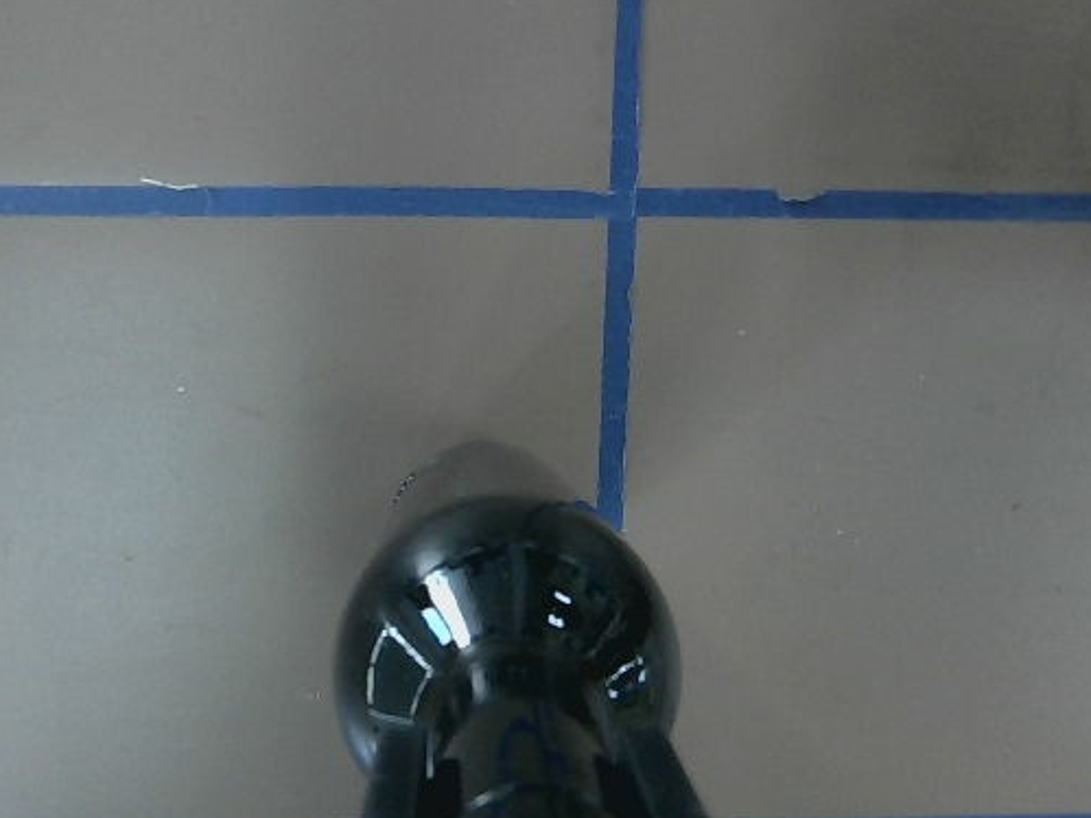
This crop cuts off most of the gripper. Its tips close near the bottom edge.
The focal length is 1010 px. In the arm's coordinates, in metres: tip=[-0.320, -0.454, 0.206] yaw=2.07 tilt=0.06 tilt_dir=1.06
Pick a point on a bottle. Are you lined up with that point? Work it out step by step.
Bottle: pixel (508, 609)
Where the gripper would land: (457, 497)
Offset right in the image ≈ 0.002 m
Offset up in the image ≈ 0.017 m, after correcting for the viewing angle (in raw pixels, the point is below the landing spot)
Image right, in the arm's axes = (cos(yaw), sin(yaw)) = (cos(2.07), sin(2.07)) = (-0.479, 0.878)
Image up, in the arm's axes = (-sin(yaw), cos(yaw)) = (-0.878, -0.479)
Move = offset right × image right + offset up × image up = 0.002 × (-0.479, 0.878) + 0.017 × (-0.878, -0.479) = (-0.016, -0.006) m
Goal = tip + move = (-0.320, -0.454) + (-0.016, -0.006) = (-0.336, -0.460) m
Distance to move = √((-0.016)² + (-0.006)²) = 0.017 m
Lined up (within 0.02 m)? 0.017 < 0.02, so yes
